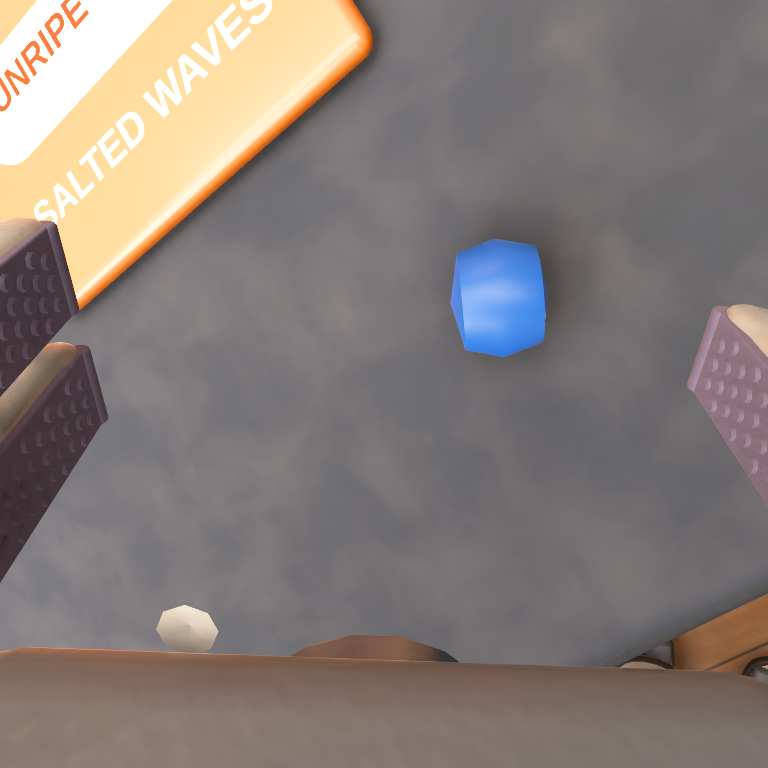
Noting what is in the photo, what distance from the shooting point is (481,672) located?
0.075 ft

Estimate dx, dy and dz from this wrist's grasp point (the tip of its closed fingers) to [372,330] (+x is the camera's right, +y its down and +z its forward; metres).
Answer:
(-0.006, -0.014, 0.160)

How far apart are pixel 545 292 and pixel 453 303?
0.033 meters

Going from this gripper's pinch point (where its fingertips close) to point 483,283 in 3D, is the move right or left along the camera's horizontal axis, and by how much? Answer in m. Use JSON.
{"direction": "right", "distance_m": 0.033}

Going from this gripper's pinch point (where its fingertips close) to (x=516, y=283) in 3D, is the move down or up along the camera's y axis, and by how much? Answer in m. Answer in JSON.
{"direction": "up", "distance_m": 0.025}

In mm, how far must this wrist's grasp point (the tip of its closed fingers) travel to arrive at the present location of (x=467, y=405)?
156

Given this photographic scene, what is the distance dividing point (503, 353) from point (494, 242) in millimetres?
40

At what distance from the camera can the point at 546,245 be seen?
26.1cm

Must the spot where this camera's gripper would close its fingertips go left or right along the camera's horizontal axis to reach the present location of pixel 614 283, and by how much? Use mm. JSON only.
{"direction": "right", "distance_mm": 86}

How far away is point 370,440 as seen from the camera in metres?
0.302

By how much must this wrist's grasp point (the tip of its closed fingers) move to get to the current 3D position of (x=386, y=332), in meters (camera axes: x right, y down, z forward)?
(0.000, -0.013, 0.158)

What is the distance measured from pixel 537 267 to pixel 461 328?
34mm

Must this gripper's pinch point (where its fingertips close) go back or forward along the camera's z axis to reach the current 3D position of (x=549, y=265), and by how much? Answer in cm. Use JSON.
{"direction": "forward", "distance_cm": 12.9}

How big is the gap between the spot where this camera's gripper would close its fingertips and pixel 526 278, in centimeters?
11.2

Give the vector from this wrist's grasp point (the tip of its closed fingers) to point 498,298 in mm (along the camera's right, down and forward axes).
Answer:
(38, -20, 96)

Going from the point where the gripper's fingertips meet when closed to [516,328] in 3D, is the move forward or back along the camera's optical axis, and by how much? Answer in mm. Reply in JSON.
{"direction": "forward", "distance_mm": 101}

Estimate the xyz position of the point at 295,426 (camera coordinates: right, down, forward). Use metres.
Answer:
(-0.041, 0.020, 0.315)

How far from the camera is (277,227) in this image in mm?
301

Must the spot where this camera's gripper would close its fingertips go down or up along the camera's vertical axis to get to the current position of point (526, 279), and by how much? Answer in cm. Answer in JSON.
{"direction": "up", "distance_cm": 2.6}

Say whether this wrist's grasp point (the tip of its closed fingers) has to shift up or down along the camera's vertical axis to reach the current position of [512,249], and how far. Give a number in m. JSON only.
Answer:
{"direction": "up", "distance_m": 0.038}
